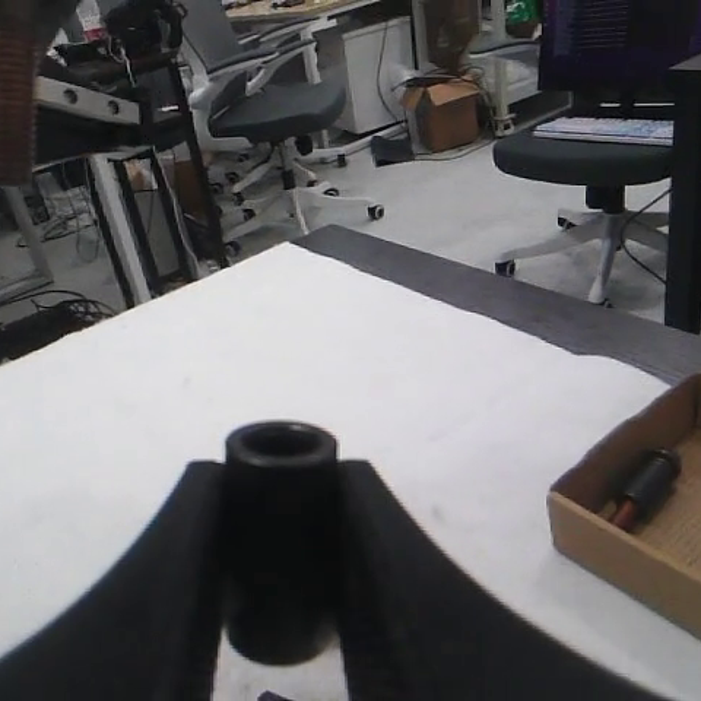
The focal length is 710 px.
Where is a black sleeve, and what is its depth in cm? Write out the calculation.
Location: (281, 584)
Opposite edges: (281, 421), (281, 665)
Size in pixels = 665 - 421 = 244 px
Real size ≈ 3.7 cm
Distance = focal length · real size / size in pixels = 710 · 3.7 / 244 = 10.8 cm
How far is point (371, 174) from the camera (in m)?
3.46
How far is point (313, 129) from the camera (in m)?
2.62
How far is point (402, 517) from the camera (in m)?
0.10
